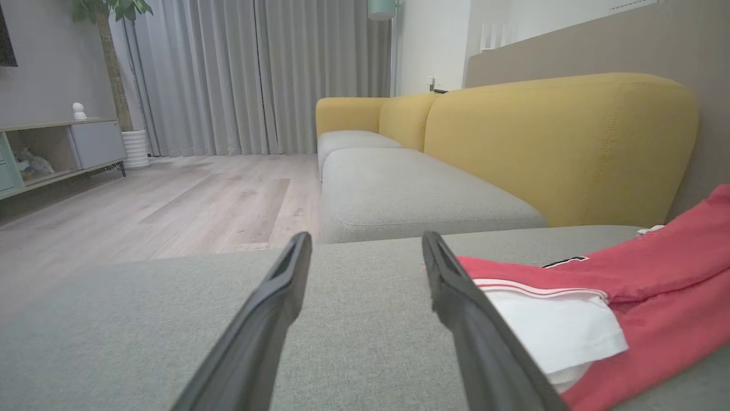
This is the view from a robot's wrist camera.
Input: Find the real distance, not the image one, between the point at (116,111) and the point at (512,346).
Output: 376.7 cm.
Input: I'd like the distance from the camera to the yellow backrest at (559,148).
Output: 72.0 cm.
